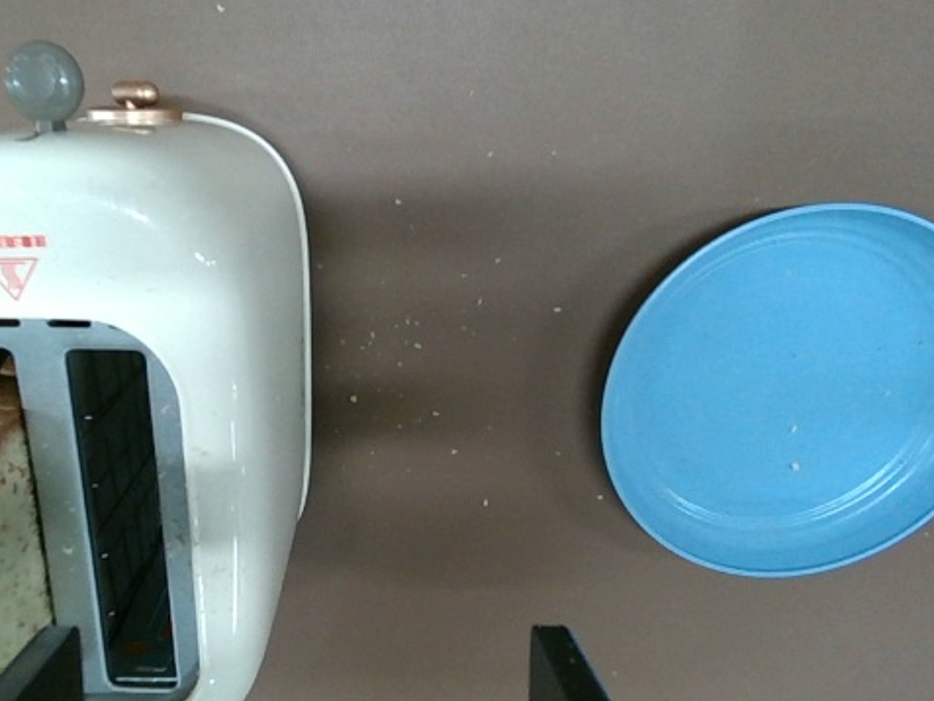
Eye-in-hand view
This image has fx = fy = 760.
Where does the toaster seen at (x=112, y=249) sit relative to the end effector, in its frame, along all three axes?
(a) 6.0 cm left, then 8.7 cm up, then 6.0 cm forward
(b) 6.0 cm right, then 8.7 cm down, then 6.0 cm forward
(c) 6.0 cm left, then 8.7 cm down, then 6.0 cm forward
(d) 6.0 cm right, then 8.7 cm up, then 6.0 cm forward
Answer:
a
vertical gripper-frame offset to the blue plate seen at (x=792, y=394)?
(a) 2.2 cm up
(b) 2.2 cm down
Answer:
a
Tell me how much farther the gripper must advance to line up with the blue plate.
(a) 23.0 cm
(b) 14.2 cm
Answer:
a
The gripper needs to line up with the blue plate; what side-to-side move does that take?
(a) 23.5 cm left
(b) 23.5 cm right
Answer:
b
